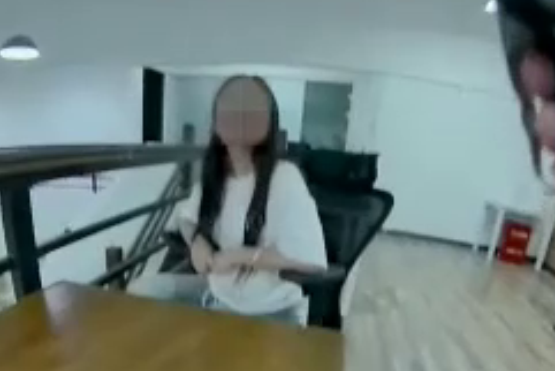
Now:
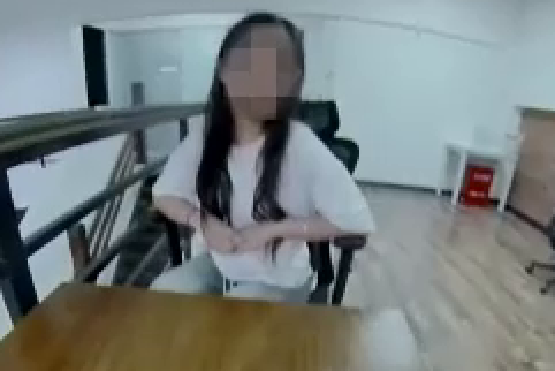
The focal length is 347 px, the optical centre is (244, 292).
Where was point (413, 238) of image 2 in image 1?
[439, 290]
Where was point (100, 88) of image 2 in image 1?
[155, 126]
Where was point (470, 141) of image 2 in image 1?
[509, 198]
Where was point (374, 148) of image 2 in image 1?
[408, 200]
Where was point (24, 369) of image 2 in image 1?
[5, 335]
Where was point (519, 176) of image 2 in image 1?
out of view
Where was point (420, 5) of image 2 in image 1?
[462, 61]
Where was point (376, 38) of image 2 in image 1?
[418, 92]
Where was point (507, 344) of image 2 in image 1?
out of view
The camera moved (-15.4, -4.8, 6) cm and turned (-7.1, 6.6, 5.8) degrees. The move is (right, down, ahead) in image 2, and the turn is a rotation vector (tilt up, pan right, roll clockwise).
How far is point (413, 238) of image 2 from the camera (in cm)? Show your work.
In image 1: (439, 290)
Lens distortion: too large to triangulate
Estimated depth ~ 296.8 cm
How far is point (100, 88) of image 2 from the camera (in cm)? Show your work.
In image 1: (155, 126)
Lens distortion: too large to triangulate
Estimated depth ~ 518.7 cm
